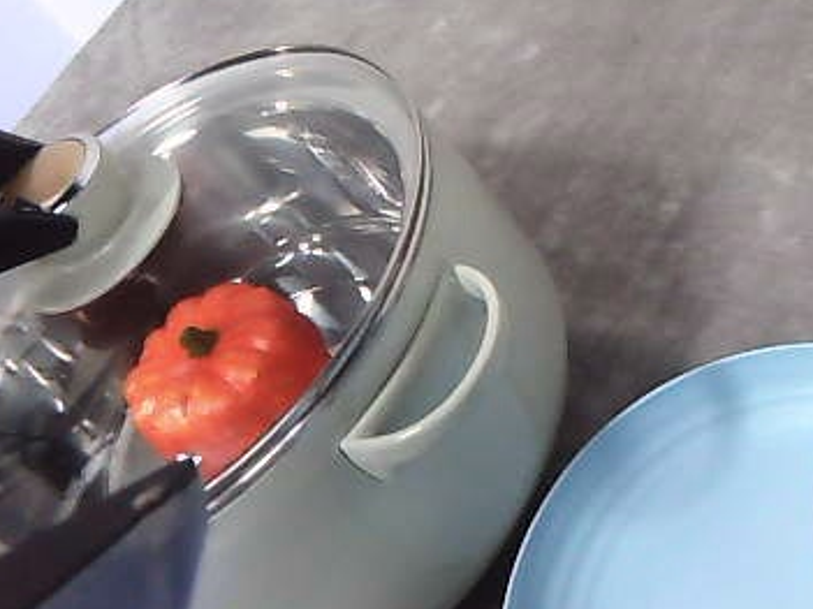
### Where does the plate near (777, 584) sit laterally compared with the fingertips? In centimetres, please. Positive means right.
+8.9

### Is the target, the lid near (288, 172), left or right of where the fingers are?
left

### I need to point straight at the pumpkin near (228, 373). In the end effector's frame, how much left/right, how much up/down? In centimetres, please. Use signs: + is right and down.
[-10.8, +10.3]

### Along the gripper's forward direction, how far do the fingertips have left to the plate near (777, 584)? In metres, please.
0.179

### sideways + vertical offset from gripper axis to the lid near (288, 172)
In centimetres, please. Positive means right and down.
[-10.2, +5.2]

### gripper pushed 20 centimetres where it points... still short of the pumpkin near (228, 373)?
yes

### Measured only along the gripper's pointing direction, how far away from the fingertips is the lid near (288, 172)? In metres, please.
0.341

